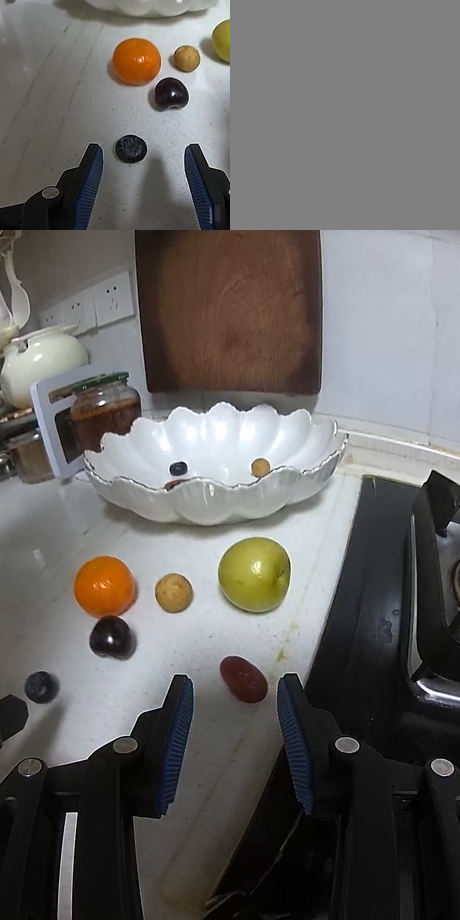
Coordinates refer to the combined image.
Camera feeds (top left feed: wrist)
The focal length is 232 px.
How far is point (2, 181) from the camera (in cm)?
14.7
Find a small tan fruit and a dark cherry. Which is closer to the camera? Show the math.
Small tan fruit: at (186, 58), depth ≈ 22.0 cm
Dark cherry: at (171, 93), depth ≈ 18.7 cm
Comparison: 18.7 < 22.0
Answer: dark cherry
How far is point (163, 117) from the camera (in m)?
0.195
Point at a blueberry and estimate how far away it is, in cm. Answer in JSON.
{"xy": [131, 148], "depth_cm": 16.1}
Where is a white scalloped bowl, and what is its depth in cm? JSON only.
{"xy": [206, 1], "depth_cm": 26.9}
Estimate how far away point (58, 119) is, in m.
0.191
